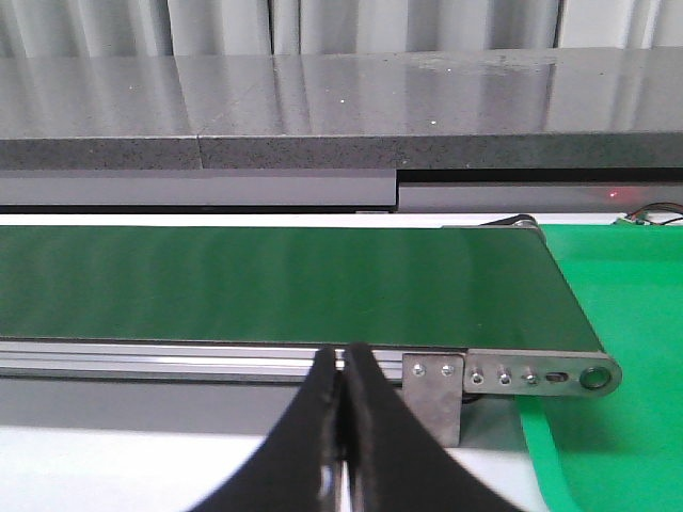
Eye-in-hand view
does the spot at (355, 44) sit further than 20 in away from the lens Answer: Yes
does the spot at (497, 367) sit further than 20 in away from the lens Answer: No
does the spot at (553, 26) sit further than 29 in away from the lens Answer: Yes
does the spot at (584, 433) sit further than 20 in away from the lens Answer: No
does the spot at (143, 275) sit further than 30 in away from the lens Answer: No
does the spot at (634, 250) sit further than 40 in away from the lens Answer: No
What distance is the spot at (32, 260) from the camera at, in inches? A rough figure will do. Answer: About 15 in
